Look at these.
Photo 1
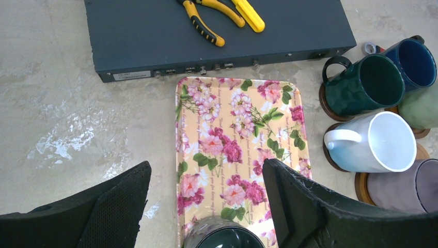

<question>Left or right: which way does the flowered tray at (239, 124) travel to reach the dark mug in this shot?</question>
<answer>right</answer>
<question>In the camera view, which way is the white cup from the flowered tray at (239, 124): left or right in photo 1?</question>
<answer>right</answer>
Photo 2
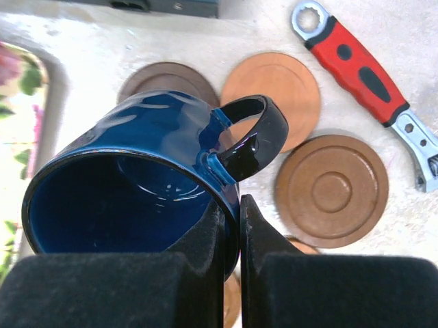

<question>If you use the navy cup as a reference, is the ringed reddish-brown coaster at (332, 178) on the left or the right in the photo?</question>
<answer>right</answer>
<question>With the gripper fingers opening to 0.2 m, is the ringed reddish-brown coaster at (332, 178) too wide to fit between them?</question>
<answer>no</answer>
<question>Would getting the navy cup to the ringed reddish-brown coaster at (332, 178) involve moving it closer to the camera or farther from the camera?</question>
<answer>farther</answer>
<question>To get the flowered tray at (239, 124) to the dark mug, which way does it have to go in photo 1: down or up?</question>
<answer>up</answer>
